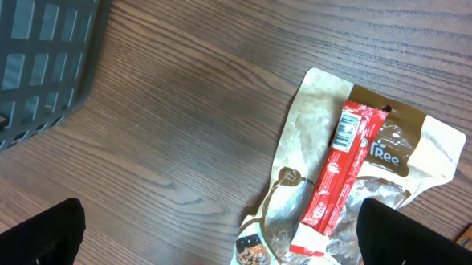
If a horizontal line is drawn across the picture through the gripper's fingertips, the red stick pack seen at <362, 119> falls above it.
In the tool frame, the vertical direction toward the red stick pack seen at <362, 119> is down.
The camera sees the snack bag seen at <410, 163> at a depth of 22.8 cm.
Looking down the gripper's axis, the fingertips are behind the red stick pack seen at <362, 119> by 12.3 cm.
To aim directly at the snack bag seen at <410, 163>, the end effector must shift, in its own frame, down.
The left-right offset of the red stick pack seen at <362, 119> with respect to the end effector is 12.2 cm to the right.
